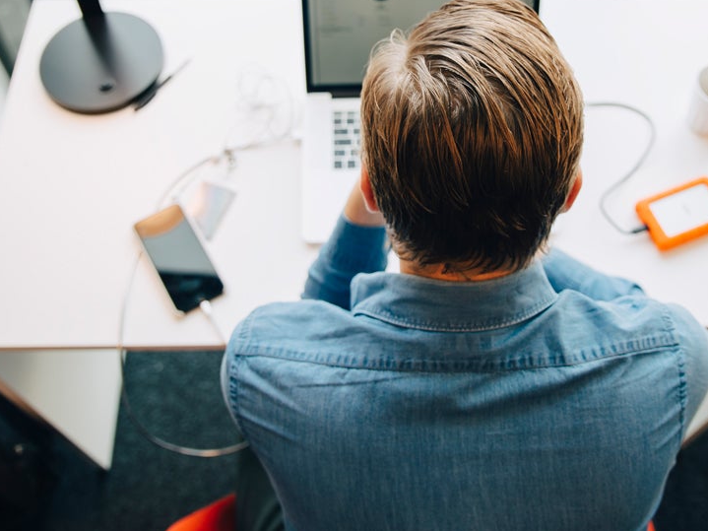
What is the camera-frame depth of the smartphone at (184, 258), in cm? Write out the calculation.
Edge pixels: (155, 212), (204, 302)
True size across the view ≈ 15.6 cm
Size in the image = sqrt((204 - 155)^2 + (302 - 212)^2) = 102 px
Focal length ≈ 720 px
Depth = focal length * true size / size in the image = 720 * 15.6 / 102 = 110.1 cm
